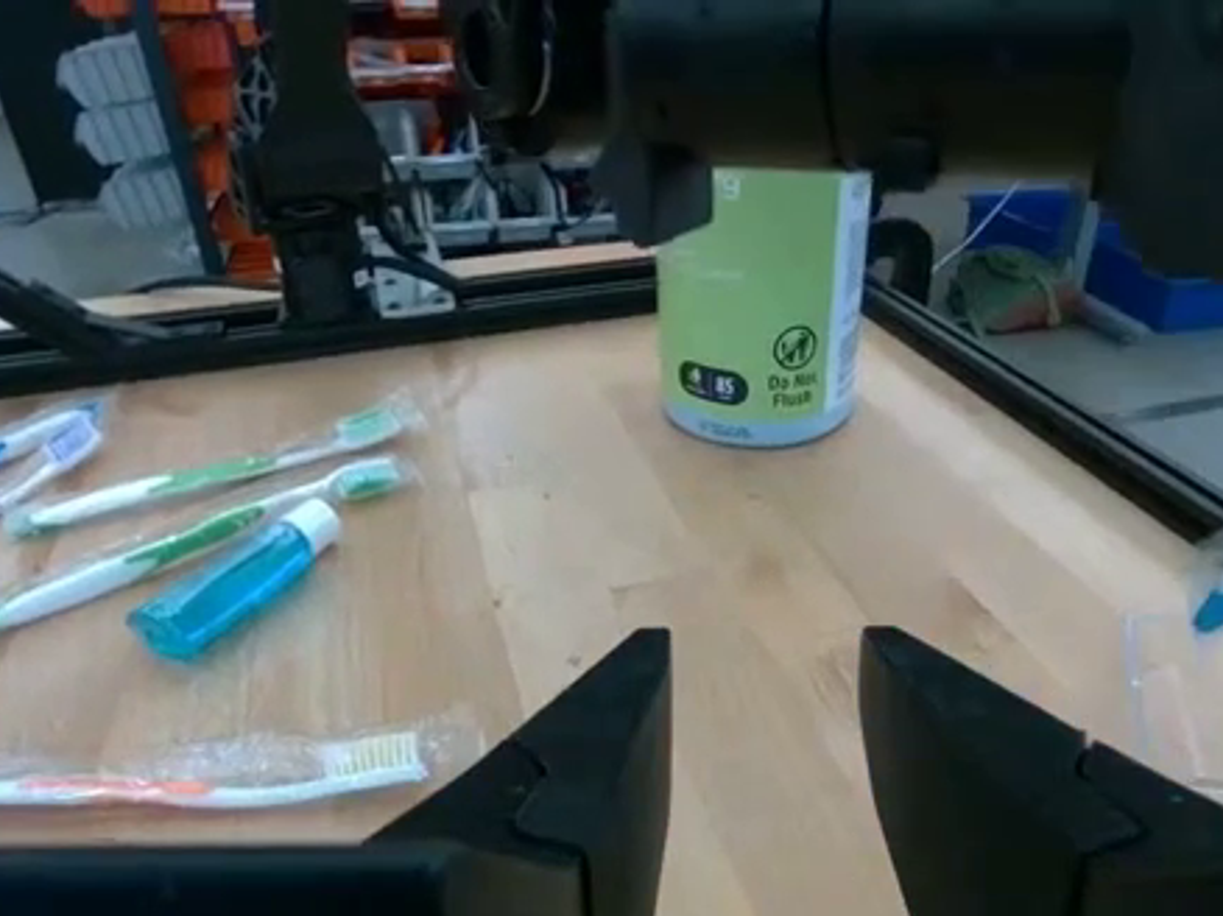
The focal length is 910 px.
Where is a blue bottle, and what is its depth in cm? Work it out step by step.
Pixel: (216, 599)
Endpoints: (148, 645), (338, 523)
Span in pixels = sqrt((338 - 148)^2 + (645 - 523)^2) = 226 px
Real span ≈ 9.1 cm
Distance from the camera = focal length * real span / span in pixels = 910 * 9.1 / 226 = 36.6 cm
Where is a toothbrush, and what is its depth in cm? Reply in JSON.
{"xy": [367, 478], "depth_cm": 44.1}
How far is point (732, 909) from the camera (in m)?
0.25
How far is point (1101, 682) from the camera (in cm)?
32.8
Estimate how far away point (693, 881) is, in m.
0.26
